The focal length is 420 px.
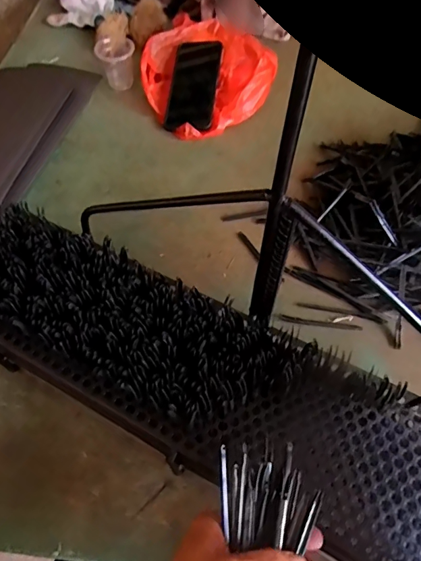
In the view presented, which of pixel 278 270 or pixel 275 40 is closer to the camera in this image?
pixel 278 270

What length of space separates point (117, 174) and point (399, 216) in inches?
16.00

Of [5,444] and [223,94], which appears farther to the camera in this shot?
[223,94]

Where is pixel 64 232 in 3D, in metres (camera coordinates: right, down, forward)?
(-0.151, -0.050, 0.437)

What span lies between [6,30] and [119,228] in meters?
0.941

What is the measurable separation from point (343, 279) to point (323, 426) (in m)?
0.221

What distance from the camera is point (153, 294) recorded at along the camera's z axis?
39.1 centimetres

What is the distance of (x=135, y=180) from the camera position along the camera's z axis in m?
0.643

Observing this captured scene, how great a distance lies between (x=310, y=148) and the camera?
0.666 metres

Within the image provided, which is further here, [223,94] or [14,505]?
[223,94]

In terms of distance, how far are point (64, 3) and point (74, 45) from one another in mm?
96

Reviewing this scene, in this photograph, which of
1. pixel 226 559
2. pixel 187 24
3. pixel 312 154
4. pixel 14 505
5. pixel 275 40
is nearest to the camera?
pixel 226 559

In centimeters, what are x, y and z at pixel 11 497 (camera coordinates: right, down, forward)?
(-18.8, 20.5, 39.9)

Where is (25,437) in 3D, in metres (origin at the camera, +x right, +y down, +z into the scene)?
(-0.189, 0.160, 0.433)

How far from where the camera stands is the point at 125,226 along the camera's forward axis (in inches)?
22.83

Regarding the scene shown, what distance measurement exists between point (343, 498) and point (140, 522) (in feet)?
0.611

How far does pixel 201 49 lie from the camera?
135.9 centimetres

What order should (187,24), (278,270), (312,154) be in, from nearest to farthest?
1. (278,270)
2. (312,154)
3. (187,24)

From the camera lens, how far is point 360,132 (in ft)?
2.251

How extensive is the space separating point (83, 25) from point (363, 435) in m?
0.913

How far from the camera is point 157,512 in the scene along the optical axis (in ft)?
1.293

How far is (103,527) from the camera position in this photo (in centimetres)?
38.8

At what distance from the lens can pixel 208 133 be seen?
66.9cm
